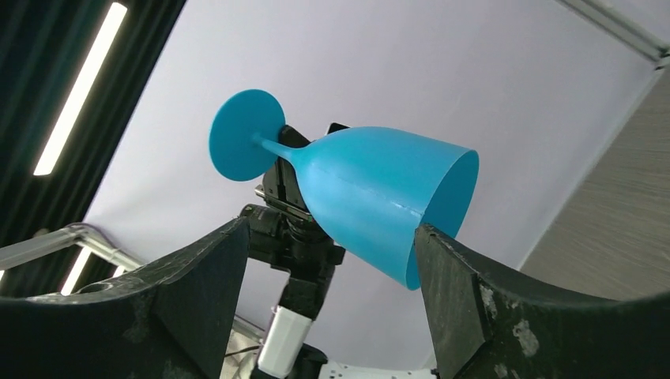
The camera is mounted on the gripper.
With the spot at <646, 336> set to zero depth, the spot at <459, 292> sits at 5.3 centimetres.
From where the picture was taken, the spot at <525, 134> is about 77.6 centimetres away.
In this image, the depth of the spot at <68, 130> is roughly 203.7 centimetres.
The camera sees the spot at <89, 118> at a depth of 211.8 centimetres.
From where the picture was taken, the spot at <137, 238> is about 82.0 centimetres away.
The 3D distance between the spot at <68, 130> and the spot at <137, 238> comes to 173.1 centimetres.
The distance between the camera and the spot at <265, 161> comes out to 28.7 centimetres.
